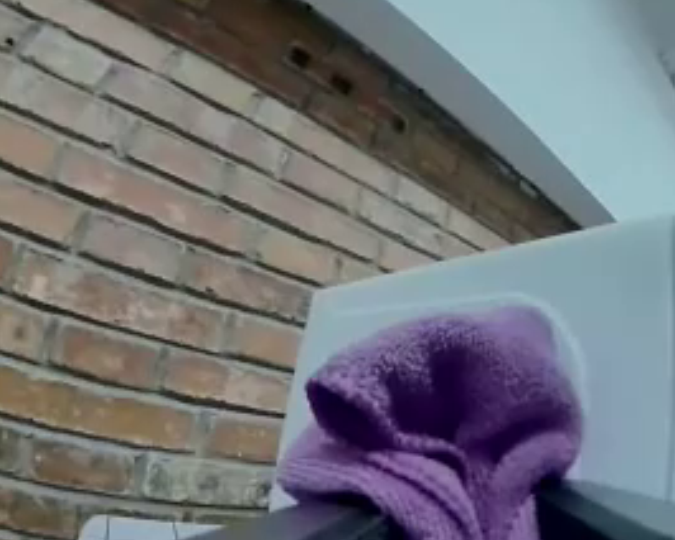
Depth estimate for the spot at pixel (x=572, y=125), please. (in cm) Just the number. 70.2
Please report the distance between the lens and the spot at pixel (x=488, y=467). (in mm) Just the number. 88
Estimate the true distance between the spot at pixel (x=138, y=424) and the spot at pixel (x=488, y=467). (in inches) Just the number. 16.8
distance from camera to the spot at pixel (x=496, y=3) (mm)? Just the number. 623
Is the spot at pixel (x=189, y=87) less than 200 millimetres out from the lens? nope
